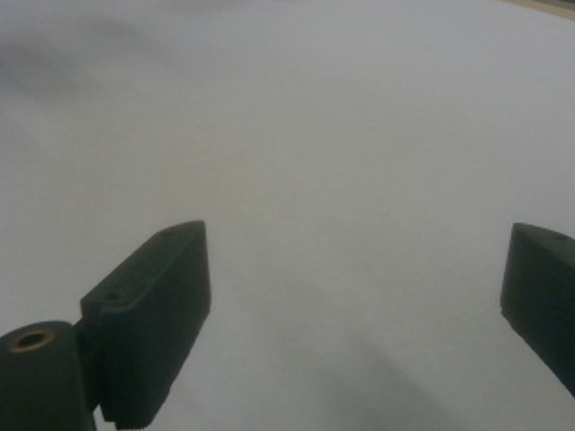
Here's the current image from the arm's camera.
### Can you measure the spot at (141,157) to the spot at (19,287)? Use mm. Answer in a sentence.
The distance separating the spot at (141,157) and the spot at (19,287) is roughly 86 mm.

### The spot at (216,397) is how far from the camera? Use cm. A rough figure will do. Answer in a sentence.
The spot at (216,397) is at a depth of 13 cm.

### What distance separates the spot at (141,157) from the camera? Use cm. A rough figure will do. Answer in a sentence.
Looking through the camera, the spot at (141,157) is about 22 cm away.

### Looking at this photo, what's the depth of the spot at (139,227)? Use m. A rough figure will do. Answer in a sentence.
From the lens, the spot at (139,227) is about 0.19 m away.

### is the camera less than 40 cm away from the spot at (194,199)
Yep.

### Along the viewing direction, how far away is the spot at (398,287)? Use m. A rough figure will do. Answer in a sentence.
Along the camera's viewing axis, the spot at (398,287) is 0.16 m out.

